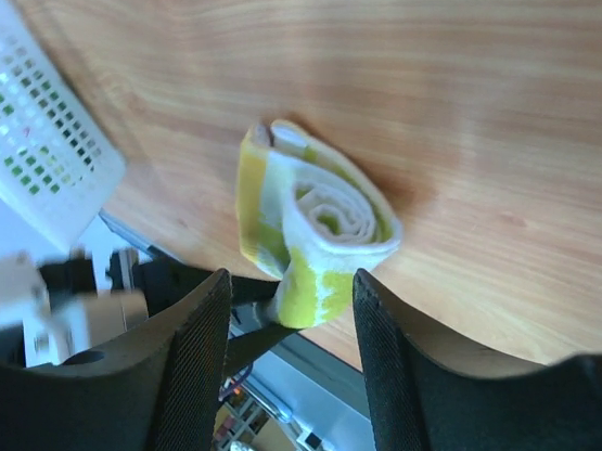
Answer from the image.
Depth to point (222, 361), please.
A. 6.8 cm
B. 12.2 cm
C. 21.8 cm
B

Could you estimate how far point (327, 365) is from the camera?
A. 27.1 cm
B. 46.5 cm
B

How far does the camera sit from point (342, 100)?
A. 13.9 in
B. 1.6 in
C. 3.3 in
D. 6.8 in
D

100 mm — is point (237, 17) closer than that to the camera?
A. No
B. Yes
A

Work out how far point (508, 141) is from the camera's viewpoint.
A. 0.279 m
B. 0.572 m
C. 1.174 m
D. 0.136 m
D

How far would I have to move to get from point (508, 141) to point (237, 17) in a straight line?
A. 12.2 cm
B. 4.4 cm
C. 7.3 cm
A

